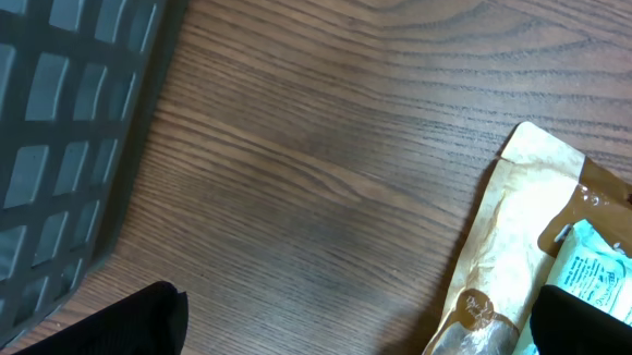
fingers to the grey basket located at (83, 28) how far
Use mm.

151

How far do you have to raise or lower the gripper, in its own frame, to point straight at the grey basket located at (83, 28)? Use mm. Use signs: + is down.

-64

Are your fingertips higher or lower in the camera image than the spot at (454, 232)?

lower

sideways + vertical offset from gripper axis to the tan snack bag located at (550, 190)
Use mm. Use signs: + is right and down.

116, 23

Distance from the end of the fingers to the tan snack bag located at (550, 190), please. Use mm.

161

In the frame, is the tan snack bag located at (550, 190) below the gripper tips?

no

